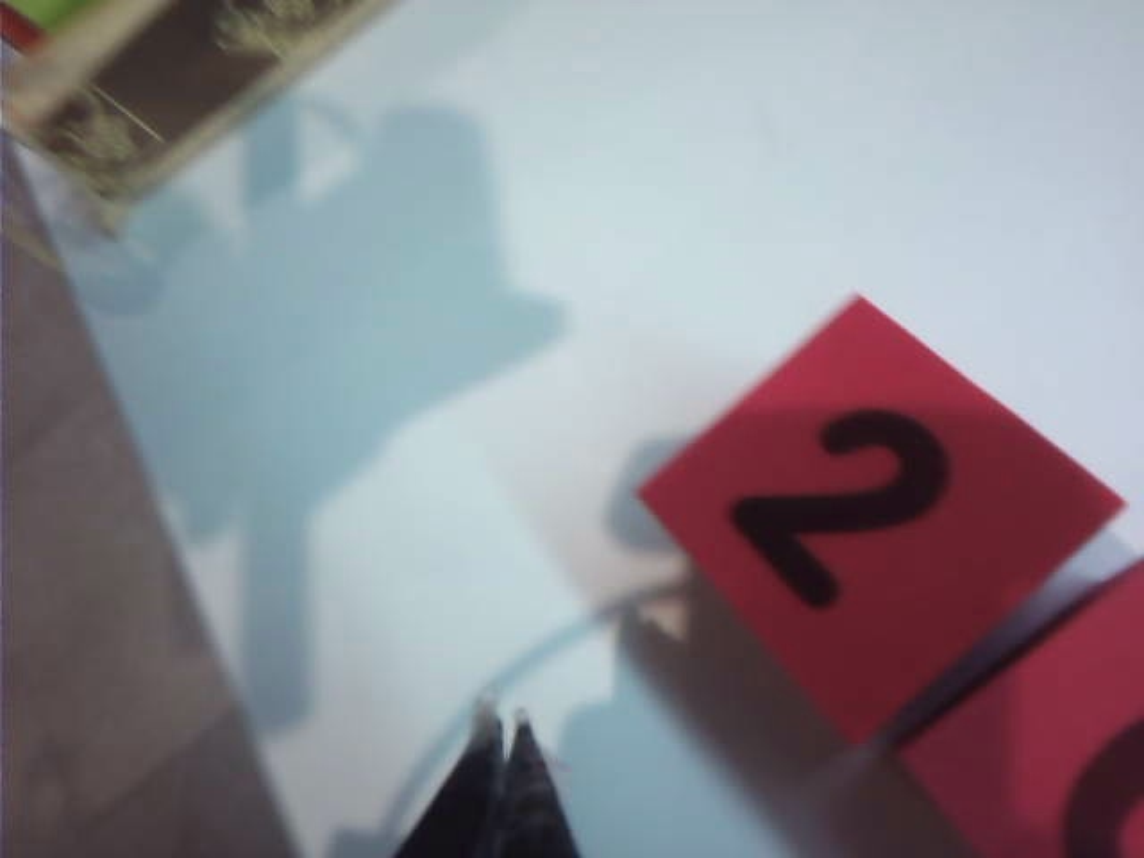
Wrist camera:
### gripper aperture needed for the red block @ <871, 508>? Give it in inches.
1.9 inches

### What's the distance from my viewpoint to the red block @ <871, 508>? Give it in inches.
4.7 inches

